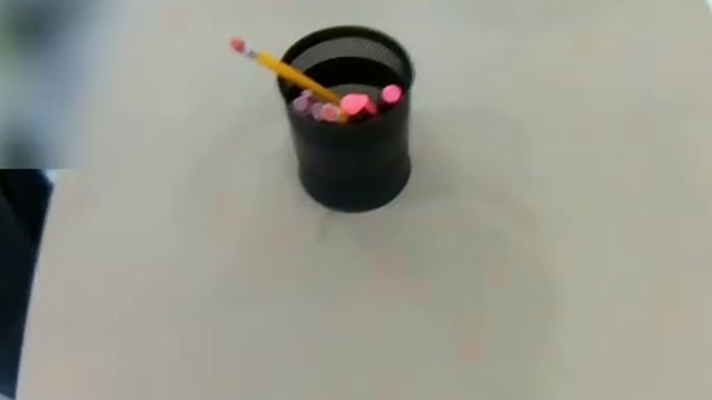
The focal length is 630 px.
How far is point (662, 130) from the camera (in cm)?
45.8
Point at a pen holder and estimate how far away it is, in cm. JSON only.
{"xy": [352, 166], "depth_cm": 38.4}
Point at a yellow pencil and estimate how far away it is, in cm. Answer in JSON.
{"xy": [280, 68], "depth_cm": 34.5}
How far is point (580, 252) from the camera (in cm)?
41.8
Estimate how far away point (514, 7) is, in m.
0.512
